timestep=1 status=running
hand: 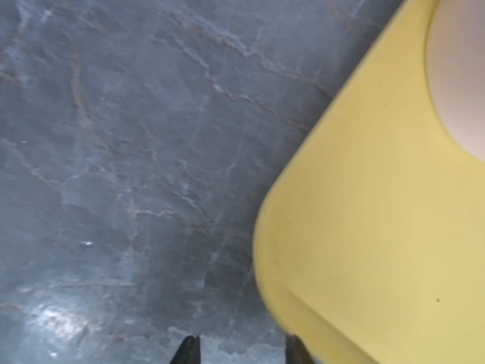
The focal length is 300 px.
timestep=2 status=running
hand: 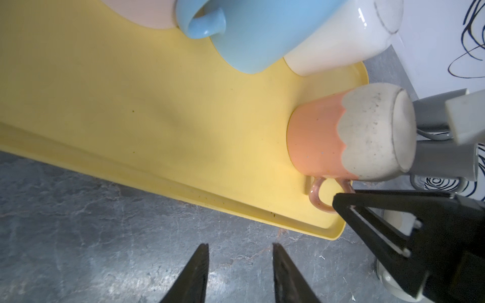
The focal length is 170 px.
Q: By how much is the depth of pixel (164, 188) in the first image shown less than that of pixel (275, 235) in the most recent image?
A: 8.8 cm.
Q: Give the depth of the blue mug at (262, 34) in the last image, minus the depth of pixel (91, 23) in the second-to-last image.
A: 2.3 cm.
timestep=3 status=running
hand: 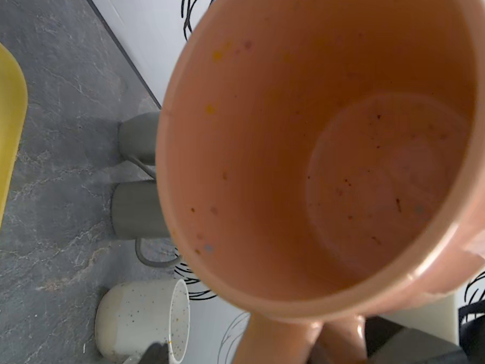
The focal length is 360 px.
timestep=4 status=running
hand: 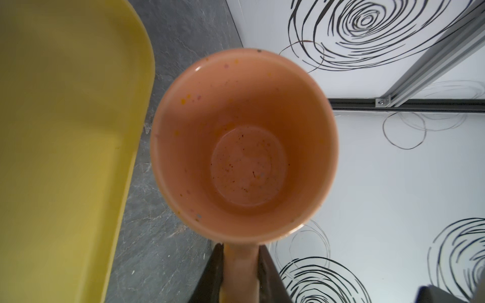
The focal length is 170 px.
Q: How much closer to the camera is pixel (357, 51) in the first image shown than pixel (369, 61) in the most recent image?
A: 30.3 cm.
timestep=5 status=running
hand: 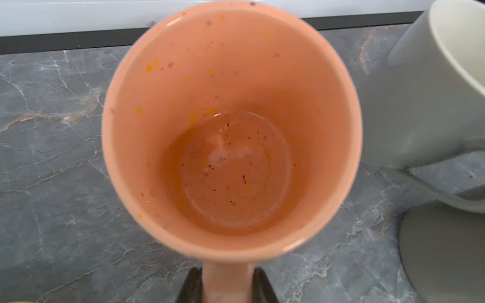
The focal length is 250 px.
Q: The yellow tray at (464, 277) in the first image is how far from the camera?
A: 12.7 cm.
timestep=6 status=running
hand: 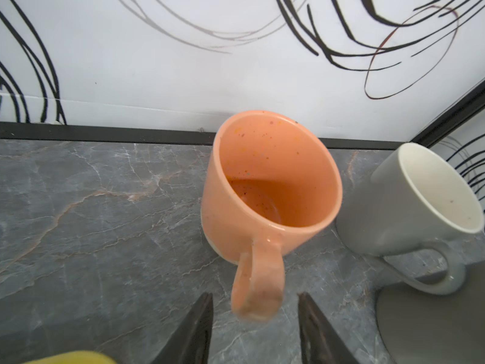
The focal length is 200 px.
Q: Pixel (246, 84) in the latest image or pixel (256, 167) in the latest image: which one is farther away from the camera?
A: Pixel (246, 84) in the latest image.
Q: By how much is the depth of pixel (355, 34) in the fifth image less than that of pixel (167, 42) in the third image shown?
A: 30.7 cm.
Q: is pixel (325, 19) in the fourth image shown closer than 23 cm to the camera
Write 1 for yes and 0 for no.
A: 0
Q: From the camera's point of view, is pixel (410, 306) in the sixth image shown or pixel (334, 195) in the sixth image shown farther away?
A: Pixel (410, 306) in the sixth image shown.
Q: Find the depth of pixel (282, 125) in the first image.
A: 11.3 cm.
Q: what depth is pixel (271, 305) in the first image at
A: 10.6 cm.
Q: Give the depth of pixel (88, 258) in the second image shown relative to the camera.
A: 10.7 cm.
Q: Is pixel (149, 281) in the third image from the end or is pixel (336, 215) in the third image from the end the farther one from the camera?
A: Pixel (336, 215) in the third image from the end.
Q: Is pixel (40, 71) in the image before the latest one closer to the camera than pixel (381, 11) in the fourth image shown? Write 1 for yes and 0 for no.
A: 1
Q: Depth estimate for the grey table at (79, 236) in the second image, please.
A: 10.4 cm.
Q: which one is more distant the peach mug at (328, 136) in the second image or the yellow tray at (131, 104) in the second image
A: The peach mug.
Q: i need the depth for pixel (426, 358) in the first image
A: 12.4 cm.
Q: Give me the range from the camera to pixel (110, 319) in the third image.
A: 42.8 cm.
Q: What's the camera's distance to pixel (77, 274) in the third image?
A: 40.2 cm.
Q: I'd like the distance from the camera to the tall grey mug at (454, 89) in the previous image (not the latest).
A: 12.9 cm.
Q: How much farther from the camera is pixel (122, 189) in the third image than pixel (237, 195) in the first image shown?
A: 38.6 cm.
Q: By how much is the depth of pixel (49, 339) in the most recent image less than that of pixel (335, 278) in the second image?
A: 13.4 cm.
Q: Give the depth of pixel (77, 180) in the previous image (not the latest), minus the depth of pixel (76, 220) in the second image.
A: 5.2 cm.
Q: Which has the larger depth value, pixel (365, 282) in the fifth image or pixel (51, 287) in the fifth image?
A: Pixel (365, 282) in the fifth image.
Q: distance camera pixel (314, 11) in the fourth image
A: 31.9 cm.
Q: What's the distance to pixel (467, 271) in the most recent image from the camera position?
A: 13.5 cm.
